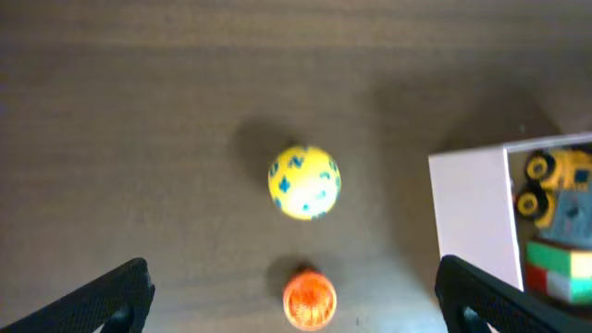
Before approaching the orange disc, the arm must first move 1.2 cm to the right and 16.1 cm down.
The lateral move that lines the hand up with the yellow ball is 0.5 cm to the right.
Moving straight along its axis, the tool tip reaches the level of the orange disc after 13.4 cm.
The fingertips would draw level with the yellow ball after a forward move of 15.2 cm.
